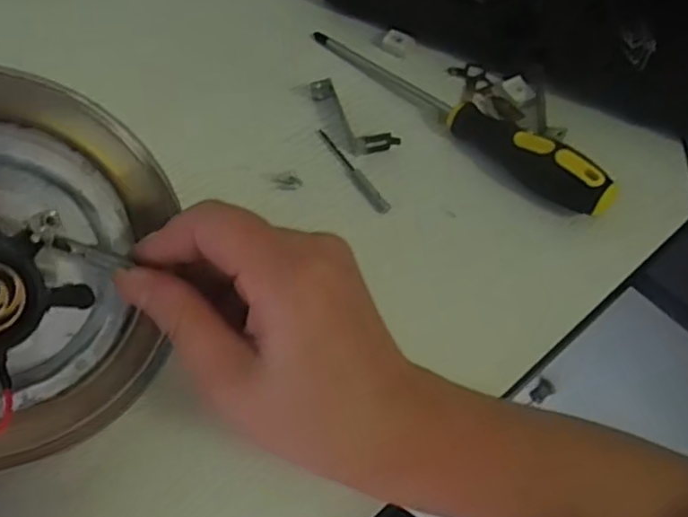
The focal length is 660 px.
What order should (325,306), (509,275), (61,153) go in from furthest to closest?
1. (509,275)
2. (61,153)
3. (325,306)

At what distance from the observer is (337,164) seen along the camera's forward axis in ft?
1.322

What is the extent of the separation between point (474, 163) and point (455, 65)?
0.084 meters

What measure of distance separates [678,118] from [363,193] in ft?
0.689

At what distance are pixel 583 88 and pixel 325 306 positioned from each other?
11.91 inches

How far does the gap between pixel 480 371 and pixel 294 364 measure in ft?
0.611

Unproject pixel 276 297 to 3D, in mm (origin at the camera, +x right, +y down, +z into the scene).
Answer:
(-20, 12, 200)

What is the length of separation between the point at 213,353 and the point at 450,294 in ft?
0.644

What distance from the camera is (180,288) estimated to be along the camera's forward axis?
0.223 m

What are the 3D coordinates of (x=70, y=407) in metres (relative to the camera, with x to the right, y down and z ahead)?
(-0.108, 0.059, 0.262)

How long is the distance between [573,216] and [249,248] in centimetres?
24.3

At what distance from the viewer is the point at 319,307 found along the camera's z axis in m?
0.201

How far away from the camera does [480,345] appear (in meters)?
0.368

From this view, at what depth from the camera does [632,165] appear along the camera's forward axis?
396mm

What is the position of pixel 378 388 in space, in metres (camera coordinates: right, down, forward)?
(0.011, 0.042, 0.214)

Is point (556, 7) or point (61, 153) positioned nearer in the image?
point (61, 153)

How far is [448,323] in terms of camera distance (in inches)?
14.91

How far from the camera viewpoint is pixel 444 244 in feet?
1.261

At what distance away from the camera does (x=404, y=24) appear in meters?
0.458

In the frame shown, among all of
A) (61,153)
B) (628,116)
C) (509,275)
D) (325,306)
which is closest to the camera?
(325,306)

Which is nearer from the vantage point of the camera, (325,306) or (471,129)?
(325,306)

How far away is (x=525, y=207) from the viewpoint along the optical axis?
0.387 metres

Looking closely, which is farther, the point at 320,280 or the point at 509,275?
the point at 509,275
